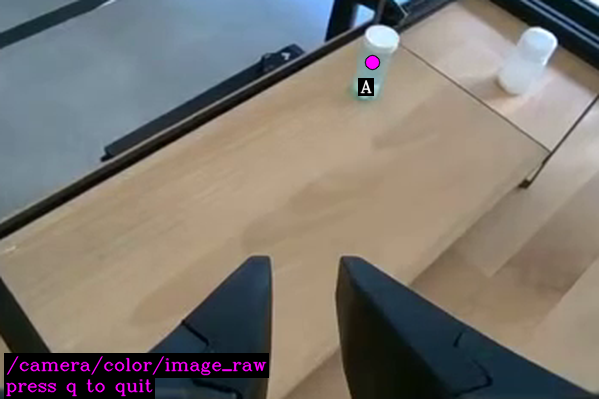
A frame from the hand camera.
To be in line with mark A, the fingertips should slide 8.6 centimeters right.
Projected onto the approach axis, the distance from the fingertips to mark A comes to 35.9 centimeters.
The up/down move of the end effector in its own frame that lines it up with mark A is 0.3 centimeters up.
